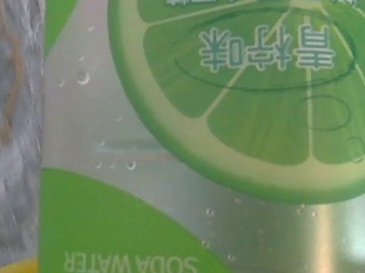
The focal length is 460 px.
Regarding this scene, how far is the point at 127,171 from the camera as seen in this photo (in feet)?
0.201

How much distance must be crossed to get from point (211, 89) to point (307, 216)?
0.066 feet

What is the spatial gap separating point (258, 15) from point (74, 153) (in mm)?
31

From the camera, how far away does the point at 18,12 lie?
140 mm

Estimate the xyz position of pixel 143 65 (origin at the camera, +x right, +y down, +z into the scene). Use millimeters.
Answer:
(-5, -10, 62)

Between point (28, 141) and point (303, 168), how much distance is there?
0.316ft

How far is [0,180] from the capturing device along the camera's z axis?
134 millimetres

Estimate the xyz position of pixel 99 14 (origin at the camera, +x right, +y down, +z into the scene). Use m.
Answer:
(-0.012, -0.017, 0.065)

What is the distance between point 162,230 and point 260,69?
0.95 inches

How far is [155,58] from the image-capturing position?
6.2 cm

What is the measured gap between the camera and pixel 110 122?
0.205ft

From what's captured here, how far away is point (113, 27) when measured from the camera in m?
0.064

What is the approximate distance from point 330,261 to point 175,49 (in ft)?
0.111

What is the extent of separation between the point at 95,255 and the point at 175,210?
1.2 centimetres

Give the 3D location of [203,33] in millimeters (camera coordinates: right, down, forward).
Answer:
(3, -14, 61)

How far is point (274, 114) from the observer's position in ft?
0.193

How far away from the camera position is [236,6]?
0.199 feet

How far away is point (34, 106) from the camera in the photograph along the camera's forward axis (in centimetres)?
13.5
